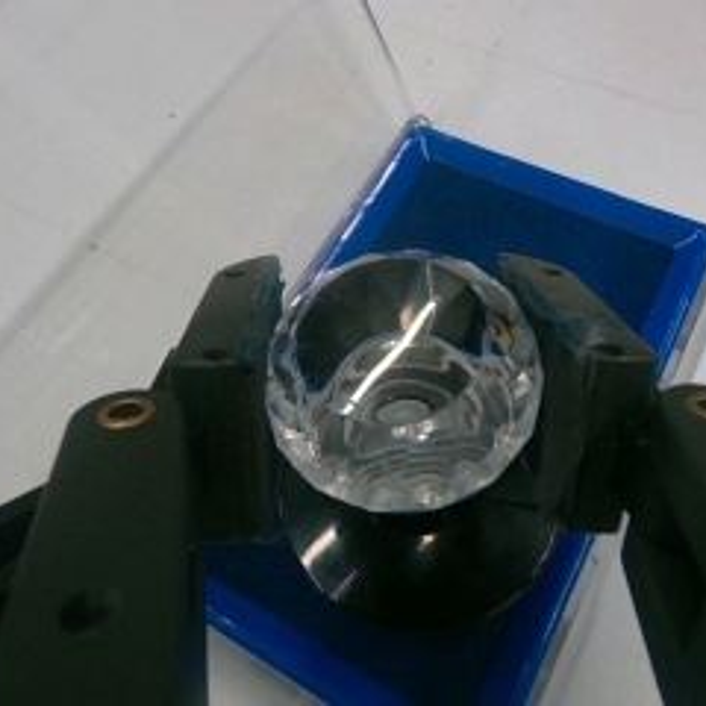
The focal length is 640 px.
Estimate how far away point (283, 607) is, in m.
0.125
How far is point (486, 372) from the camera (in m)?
0.096
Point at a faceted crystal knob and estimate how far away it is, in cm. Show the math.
Location: (404, 375)
Edge pixels: (404, 254), (404, 510)
Span in the image = 510 − 254 = 256 px
Actual span ≈ 4.0 cm
Depth = focal length × actual span / span in the image = 640 × 4.0 / 256 = 10.0 cm
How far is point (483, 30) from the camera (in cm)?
21.0
